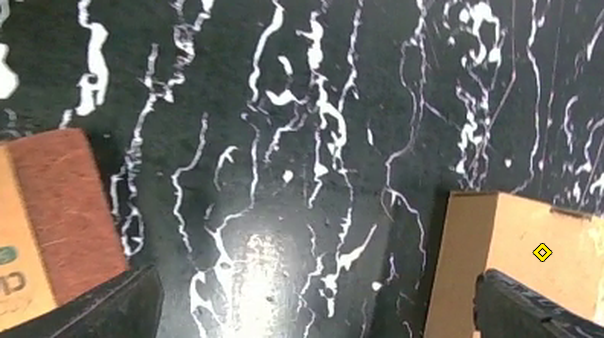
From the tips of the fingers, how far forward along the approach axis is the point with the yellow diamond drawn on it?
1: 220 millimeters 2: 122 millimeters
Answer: 2
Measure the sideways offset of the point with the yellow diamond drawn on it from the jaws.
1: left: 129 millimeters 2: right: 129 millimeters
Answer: 2
